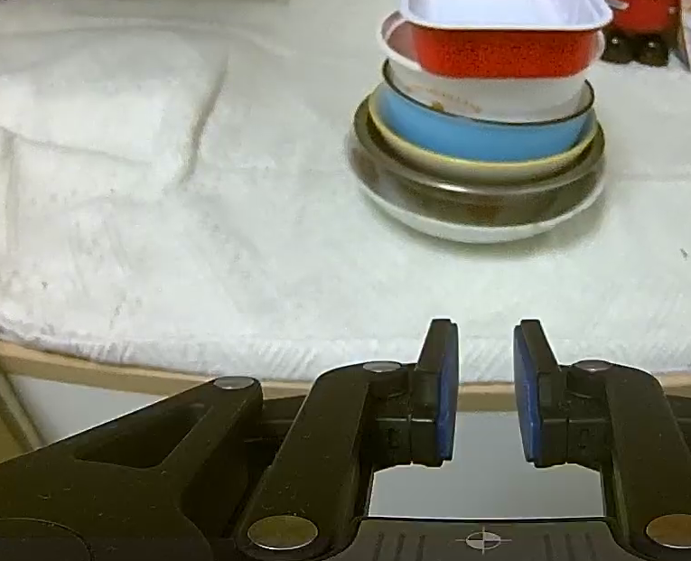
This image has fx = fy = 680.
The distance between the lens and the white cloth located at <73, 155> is 0.516 m.
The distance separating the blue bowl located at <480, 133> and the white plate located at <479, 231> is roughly 0.062 m.
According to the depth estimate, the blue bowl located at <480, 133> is 0.378 m from the camera.
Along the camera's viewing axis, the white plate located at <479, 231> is 0.406 m out.
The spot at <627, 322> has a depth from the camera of 0.387 m.
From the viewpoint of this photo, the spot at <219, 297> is 0.412 m away.
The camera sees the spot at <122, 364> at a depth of 0.381 m.
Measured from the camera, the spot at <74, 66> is 0.590 m away.
